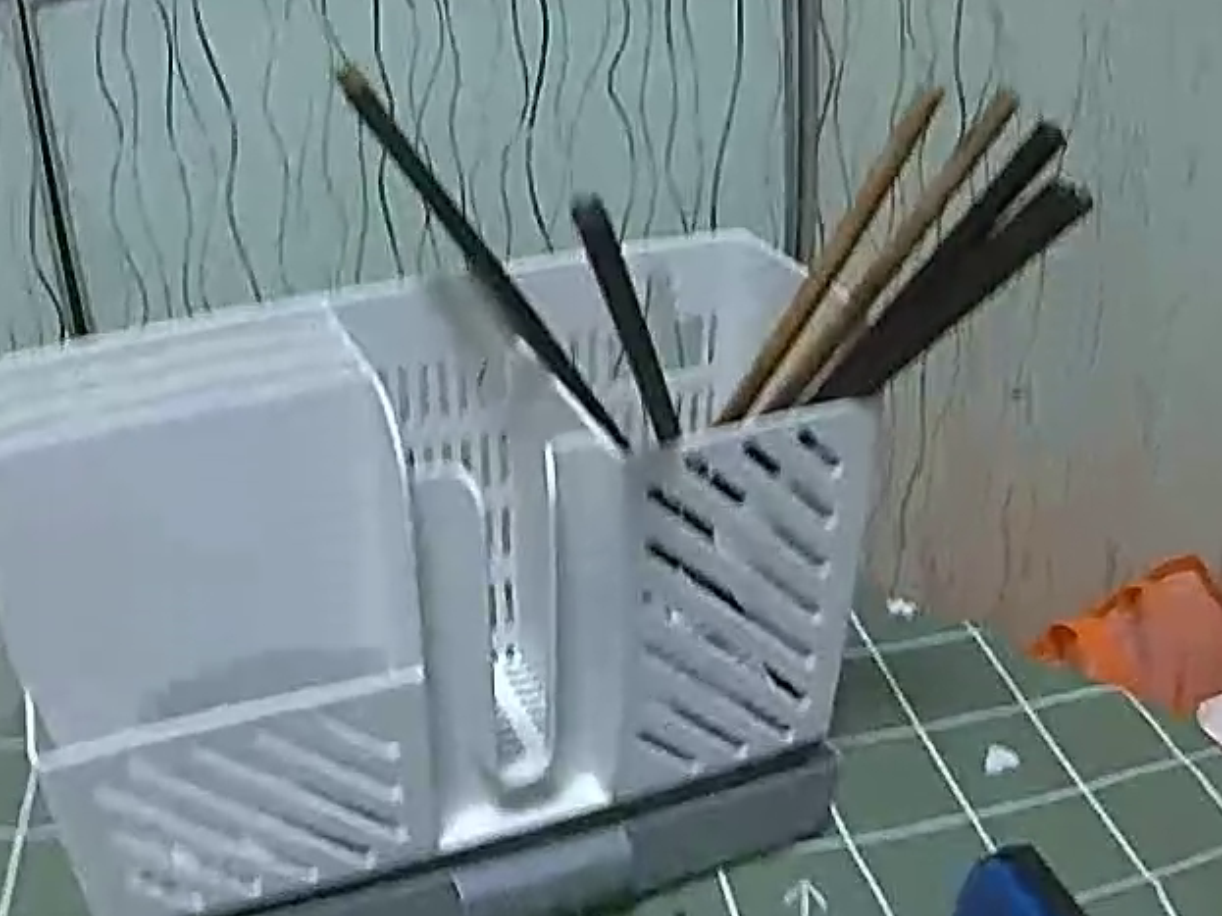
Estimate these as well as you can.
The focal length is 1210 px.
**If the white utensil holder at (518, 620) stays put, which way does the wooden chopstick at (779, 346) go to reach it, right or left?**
Left.

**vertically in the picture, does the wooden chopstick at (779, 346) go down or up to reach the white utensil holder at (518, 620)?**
Down.

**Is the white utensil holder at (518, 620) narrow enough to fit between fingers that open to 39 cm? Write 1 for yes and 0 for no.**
1

